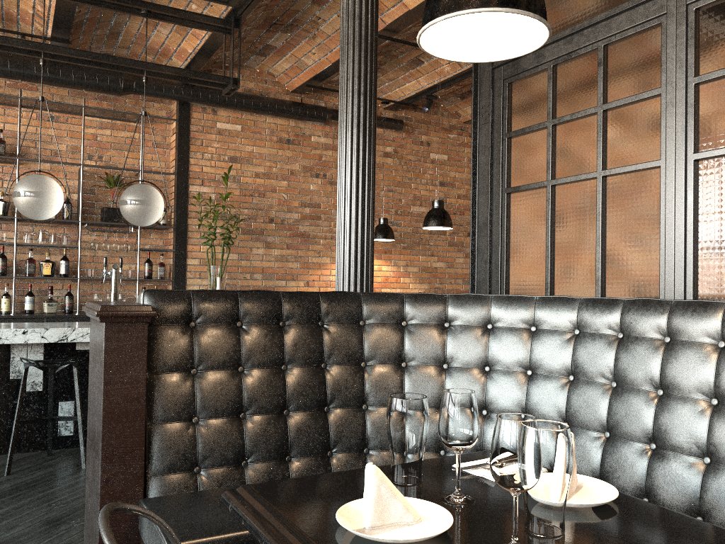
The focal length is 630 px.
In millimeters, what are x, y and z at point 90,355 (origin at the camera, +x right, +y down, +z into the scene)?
(-1050, 324, 2422)

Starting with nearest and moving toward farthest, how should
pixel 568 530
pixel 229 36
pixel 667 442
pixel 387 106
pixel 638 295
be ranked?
pixel 568 530
pixel 667 442
pixel 638 295
pixel 229 36
pixel 387 106

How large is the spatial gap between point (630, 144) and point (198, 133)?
512cm

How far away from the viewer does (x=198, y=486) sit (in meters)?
2.23

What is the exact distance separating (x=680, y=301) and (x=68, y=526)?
2985 millimetres

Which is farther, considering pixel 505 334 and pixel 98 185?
pixel 98 185

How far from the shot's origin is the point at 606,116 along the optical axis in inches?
113

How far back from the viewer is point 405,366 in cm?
264

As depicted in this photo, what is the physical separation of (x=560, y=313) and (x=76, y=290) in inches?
221

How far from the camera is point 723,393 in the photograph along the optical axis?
6.09 feet

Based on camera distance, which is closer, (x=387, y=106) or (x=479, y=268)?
(x=479, y=268)

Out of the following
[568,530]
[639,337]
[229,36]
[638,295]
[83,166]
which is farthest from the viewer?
[83,166]

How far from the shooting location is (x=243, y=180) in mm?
7055

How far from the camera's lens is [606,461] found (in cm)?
214

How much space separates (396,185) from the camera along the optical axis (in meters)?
8.04

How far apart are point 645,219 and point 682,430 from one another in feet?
3.44

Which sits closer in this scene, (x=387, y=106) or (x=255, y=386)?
(x=255, y=386)

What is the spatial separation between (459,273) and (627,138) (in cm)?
579

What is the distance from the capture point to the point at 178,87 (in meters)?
6.47

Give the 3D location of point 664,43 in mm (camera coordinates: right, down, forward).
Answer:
(1247, -943, 2592)

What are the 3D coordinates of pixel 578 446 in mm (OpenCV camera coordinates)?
(770, 623, 2242)

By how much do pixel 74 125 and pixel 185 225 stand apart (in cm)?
155

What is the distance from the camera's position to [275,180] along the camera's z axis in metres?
7.24
